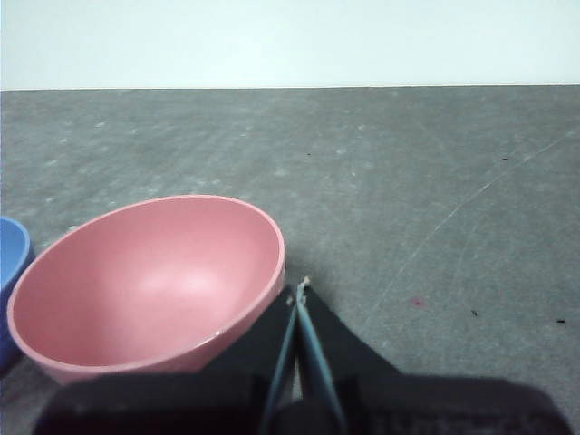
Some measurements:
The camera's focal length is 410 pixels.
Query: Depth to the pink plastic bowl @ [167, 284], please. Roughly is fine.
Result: About 0.31 meters
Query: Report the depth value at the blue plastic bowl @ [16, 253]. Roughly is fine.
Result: About 0.30 meters
